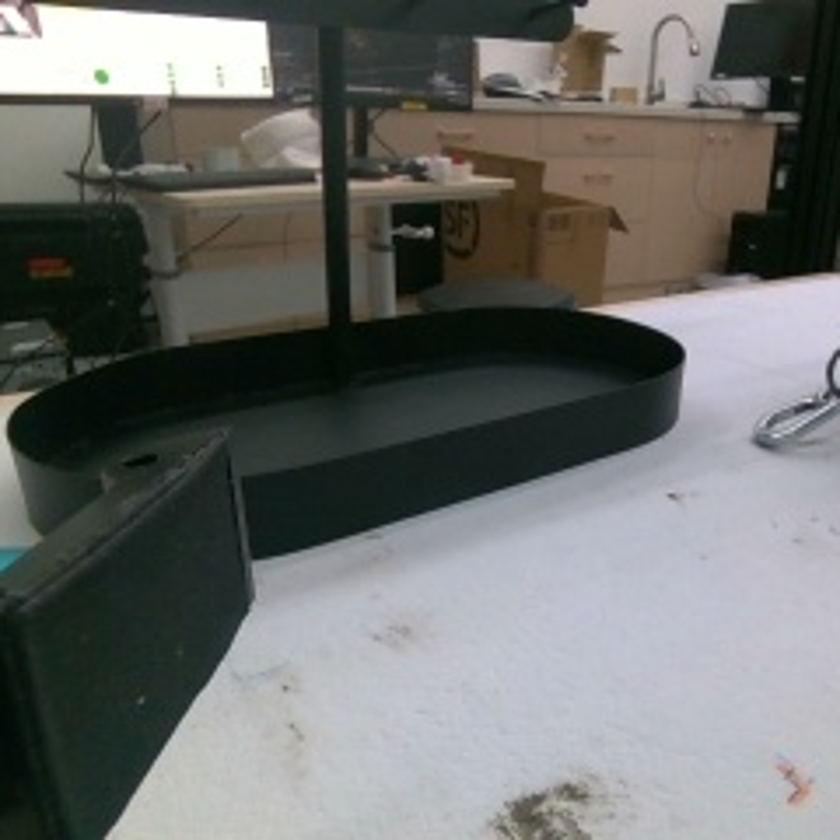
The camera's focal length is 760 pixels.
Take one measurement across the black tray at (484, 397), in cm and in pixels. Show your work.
Physical span ≈ 25.3 cm
Opposite edges: (21, 479), (676, 390)
Span in pixels = √((676 − 21)² + (479 − 390)²) = 661 px
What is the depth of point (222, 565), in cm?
8.5
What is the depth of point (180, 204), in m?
1.324
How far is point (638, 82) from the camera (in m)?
3.291
